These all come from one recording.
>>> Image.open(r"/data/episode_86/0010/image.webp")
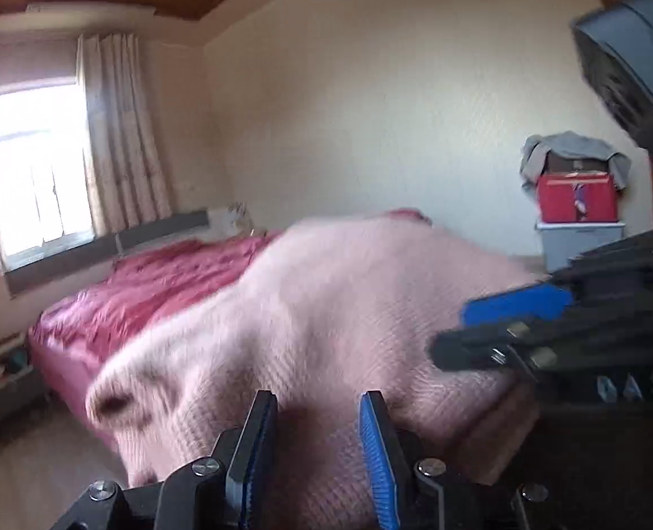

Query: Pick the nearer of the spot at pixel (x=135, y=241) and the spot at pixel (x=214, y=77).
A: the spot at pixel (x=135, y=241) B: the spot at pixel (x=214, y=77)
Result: A
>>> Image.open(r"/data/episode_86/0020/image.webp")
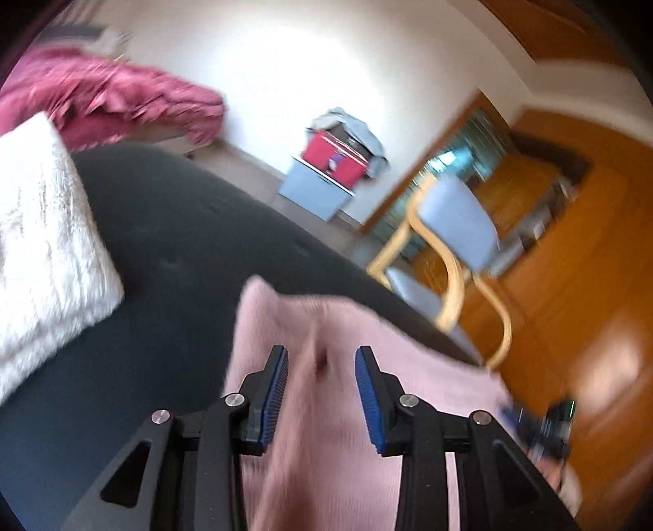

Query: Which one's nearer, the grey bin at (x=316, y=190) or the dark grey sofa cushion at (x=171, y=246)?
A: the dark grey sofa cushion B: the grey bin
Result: A
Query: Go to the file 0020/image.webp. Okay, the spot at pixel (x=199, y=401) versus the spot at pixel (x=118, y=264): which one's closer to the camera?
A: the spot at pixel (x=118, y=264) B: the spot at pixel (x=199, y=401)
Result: B
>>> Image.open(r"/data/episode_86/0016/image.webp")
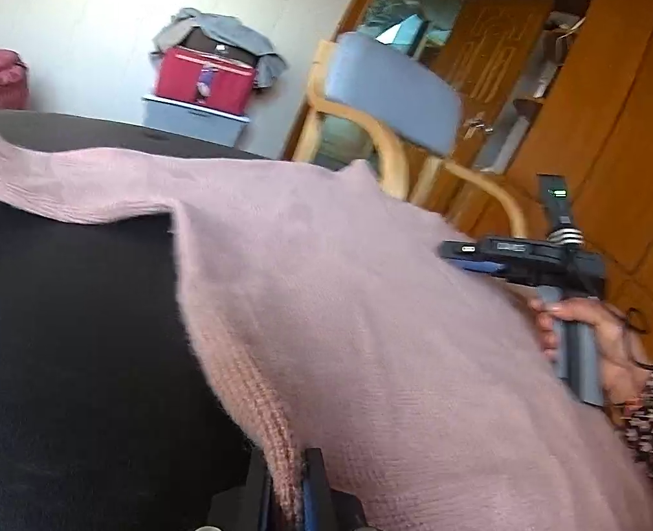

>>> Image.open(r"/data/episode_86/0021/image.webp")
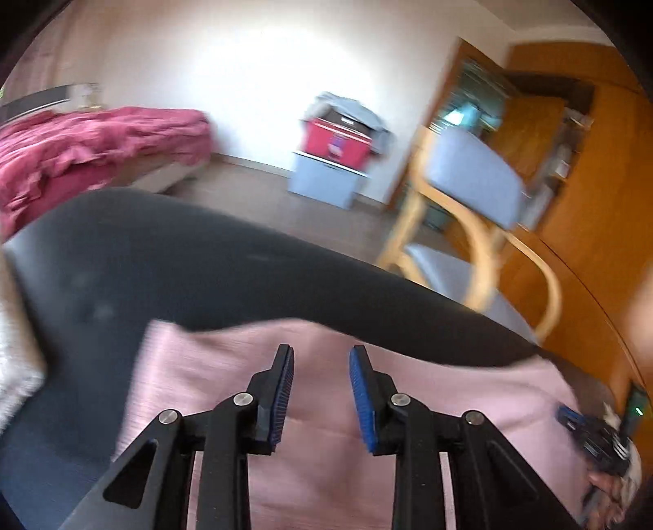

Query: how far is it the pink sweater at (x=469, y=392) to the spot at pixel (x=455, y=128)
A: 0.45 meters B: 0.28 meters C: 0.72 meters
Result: C
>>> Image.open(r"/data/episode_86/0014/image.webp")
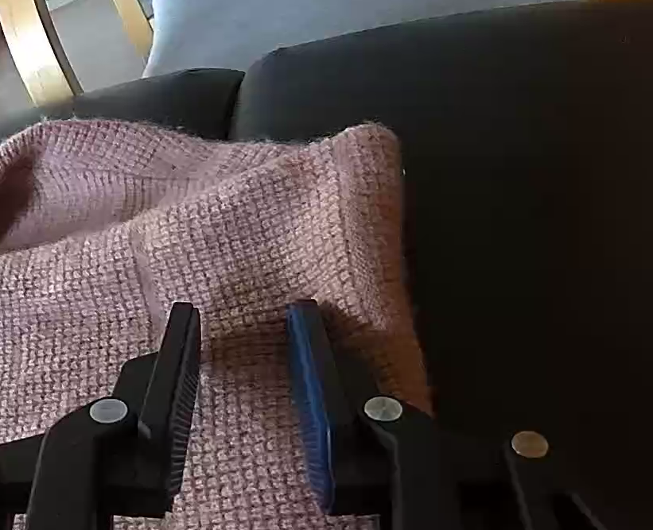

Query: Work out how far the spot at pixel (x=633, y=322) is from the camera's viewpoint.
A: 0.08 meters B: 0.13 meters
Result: B
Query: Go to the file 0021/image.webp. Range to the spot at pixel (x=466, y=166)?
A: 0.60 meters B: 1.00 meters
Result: A
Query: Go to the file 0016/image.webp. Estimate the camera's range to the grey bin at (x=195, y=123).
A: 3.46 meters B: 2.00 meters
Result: B
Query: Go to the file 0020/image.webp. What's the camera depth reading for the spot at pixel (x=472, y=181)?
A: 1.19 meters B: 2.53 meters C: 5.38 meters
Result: B
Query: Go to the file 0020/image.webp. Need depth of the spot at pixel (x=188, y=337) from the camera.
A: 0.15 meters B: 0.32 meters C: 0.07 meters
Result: A
